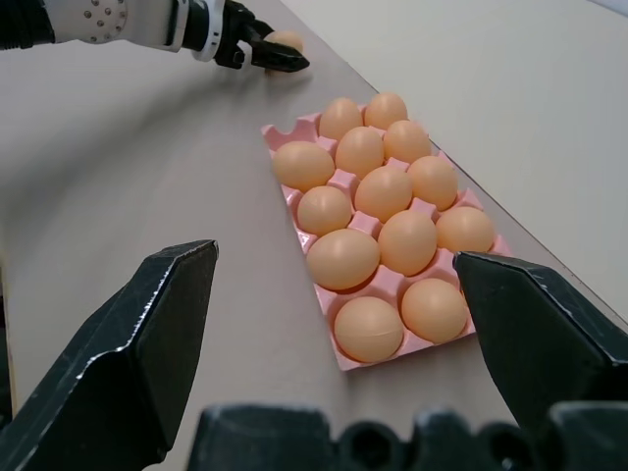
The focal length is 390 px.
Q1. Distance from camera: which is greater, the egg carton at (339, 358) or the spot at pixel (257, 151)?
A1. I think the spot at pixel (257, 151).

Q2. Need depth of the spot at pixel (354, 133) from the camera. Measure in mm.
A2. Looks like 320 millimeters.

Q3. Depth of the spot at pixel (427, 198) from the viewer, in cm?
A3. About 29.0 centimeters from the camera.

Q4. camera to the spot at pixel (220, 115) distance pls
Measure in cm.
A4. It's 41.7 centimeters away.

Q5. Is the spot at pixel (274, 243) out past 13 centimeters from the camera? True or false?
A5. True.

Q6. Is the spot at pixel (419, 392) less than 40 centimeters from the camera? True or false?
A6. True.

